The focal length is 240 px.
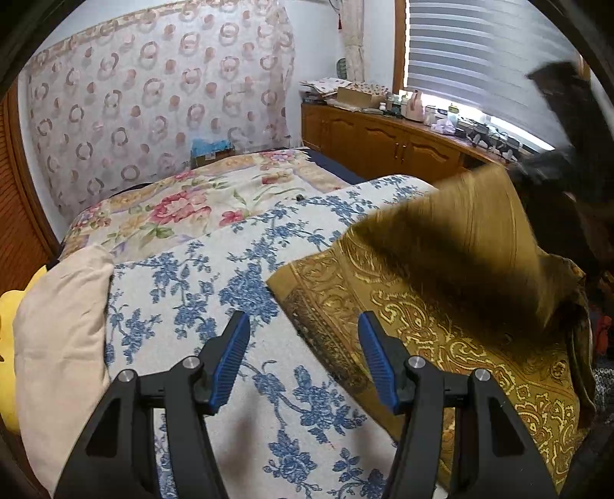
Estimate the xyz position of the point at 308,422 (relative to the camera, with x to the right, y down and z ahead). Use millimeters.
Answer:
(3, 109, 125)

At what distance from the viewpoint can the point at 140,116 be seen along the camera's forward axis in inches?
46.62

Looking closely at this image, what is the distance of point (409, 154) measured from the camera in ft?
3.998

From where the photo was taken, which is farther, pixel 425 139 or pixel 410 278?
pixel 425 139

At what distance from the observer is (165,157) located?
4.912 ft

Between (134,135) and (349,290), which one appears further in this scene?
(134,135)

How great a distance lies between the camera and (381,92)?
1.406 metres

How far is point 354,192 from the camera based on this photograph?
1.143 feet

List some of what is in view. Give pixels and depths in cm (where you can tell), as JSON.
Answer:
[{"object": "beige pillow", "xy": [57, 326]}, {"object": "pink-flowered quilt", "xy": [184, 203], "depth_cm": 87.5}, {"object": "wooden cabinet", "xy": [383, 137], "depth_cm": 133.7}, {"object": "blue-flowered white spread", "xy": [200, 276], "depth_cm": 21.8}, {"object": "mustard-gold cloth", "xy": [441, 307], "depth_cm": 17.6}]

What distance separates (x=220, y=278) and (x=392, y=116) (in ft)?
5.603

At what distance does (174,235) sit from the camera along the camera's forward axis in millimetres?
711

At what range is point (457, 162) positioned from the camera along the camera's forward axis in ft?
3.220

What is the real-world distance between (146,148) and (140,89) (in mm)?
490

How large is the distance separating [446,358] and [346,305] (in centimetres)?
9.2

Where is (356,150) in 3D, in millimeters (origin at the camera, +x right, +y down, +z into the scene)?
(385, -772, 1592)

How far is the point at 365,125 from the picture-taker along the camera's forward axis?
140.7 centimetres

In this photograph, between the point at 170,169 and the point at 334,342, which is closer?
the point at 334,342

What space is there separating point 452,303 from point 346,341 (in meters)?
0.103
